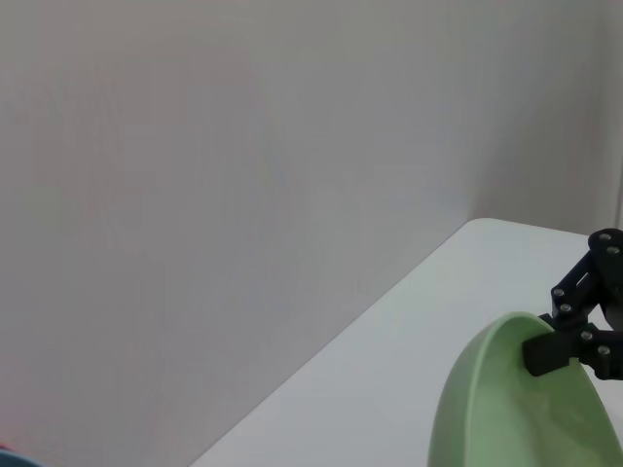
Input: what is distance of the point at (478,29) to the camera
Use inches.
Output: 29.5 in.
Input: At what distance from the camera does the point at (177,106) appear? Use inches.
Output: 17.3 in.
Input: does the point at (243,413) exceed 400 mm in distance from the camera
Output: Yes.
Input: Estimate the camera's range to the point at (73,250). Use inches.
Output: 15.9 in.
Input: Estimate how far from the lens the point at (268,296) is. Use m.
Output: 0.562 m.
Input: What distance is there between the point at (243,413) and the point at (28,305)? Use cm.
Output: 25.0 cm.
